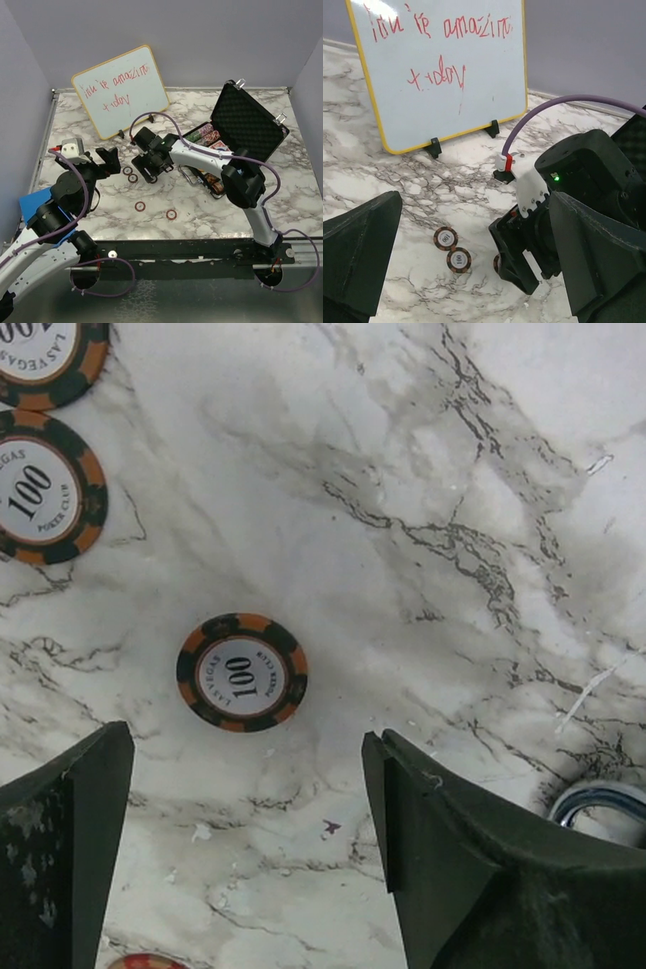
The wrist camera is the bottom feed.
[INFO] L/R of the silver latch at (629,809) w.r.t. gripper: right
